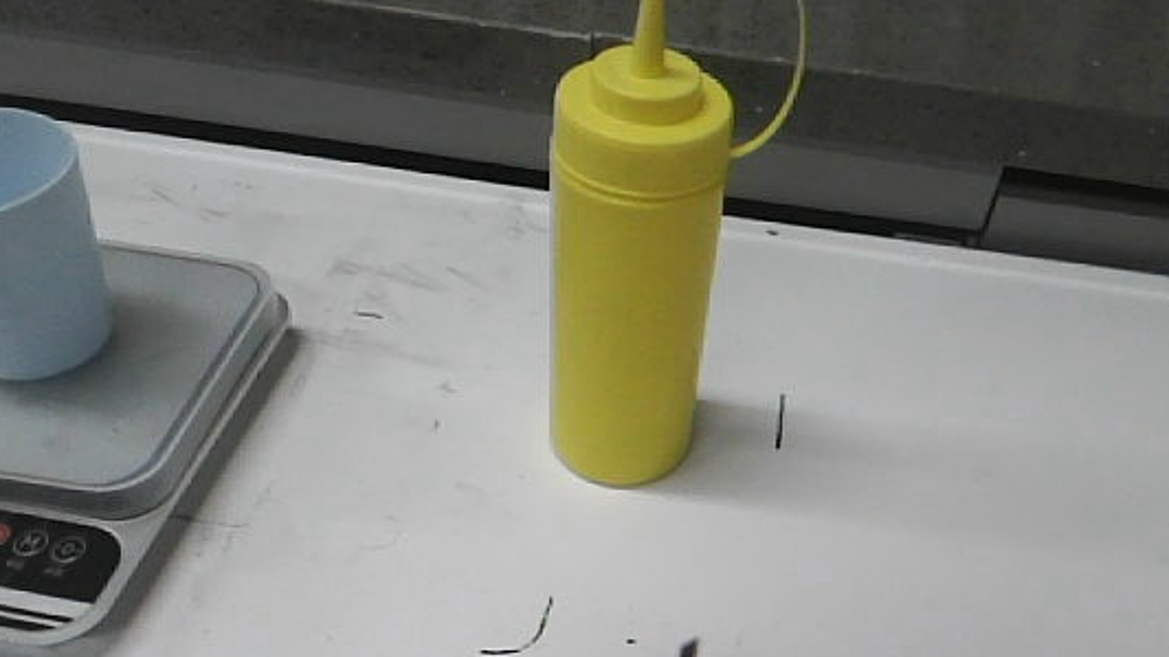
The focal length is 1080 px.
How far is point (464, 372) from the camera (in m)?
0.507
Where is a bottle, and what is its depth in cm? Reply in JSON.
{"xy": [640, 152], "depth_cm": 34.6}
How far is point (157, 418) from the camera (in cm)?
42.7
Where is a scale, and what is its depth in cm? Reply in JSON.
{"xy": [78, 462], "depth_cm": 40.9}
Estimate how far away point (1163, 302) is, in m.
0.583
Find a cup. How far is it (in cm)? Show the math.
Position in the image: (29, 275)
Opposite edges: (32, 113), (32, 379)
Size in pixels = 379 - 113 = 266 px
Actual size ≈ 10.1 cm
Distance = focal length * actual size / size in pixels = 1080 * 10.1 / 266 = 41.0 cm
